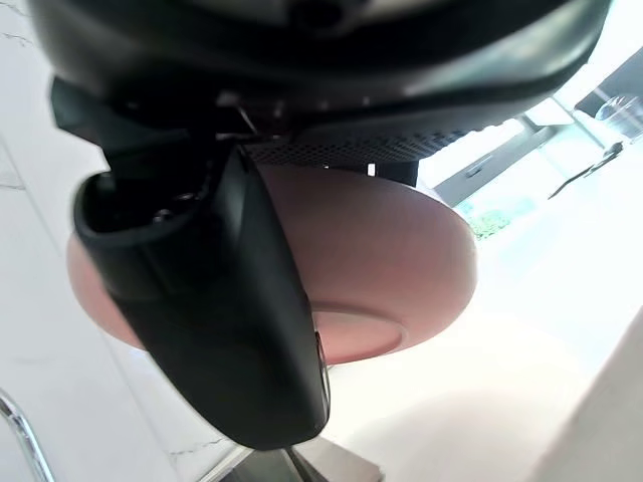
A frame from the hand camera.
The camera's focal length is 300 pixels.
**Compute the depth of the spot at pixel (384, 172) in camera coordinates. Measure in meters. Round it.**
0.09

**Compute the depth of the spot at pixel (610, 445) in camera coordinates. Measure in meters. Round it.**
0.10

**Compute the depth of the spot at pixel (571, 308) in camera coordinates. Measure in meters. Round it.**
0.17

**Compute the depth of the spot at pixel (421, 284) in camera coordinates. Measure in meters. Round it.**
0.09

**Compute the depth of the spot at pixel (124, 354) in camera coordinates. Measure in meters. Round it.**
0.56

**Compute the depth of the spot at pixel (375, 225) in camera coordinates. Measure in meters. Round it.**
0.08

